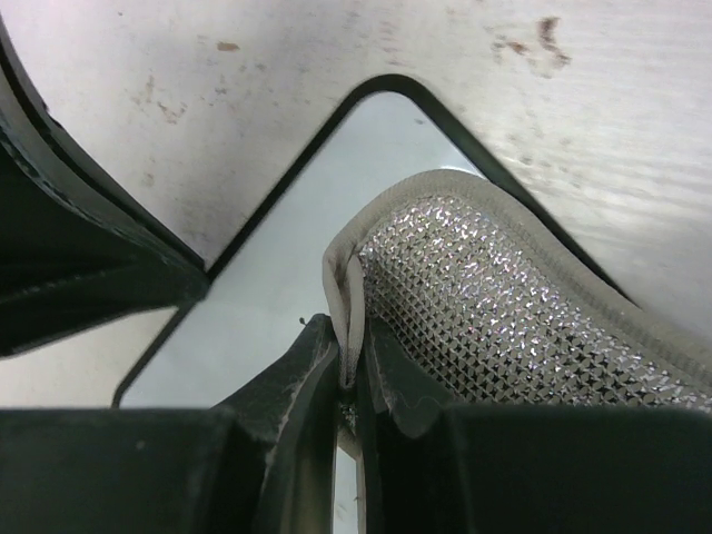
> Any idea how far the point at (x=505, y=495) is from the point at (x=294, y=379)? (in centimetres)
Approximately 6.5 centimetres
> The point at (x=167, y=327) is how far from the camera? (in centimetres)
Approximately 21.7 centimetres
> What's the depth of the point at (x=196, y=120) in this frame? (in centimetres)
Approximately 20.7 centimetres
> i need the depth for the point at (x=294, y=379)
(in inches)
Approximately 3.6 inches
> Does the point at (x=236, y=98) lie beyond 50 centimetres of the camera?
No
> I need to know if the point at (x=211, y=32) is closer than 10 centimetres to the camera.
No
